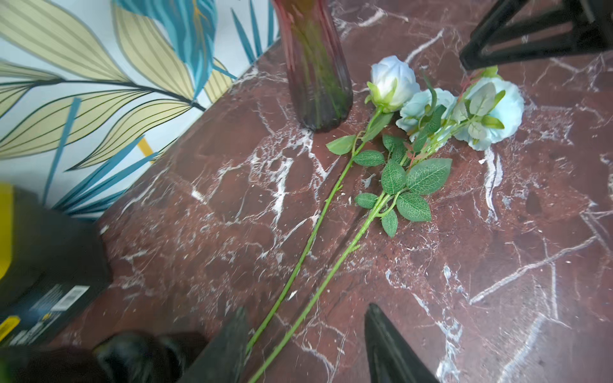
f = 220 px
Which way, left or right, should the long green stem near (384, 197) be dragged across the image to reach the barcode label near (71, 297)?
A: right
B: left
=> B
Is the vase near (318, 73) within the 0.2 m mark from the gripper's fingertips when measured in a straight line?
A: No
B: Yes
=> A
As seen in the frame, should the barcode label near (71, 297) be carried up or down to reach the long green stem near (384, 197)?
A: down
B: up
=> B
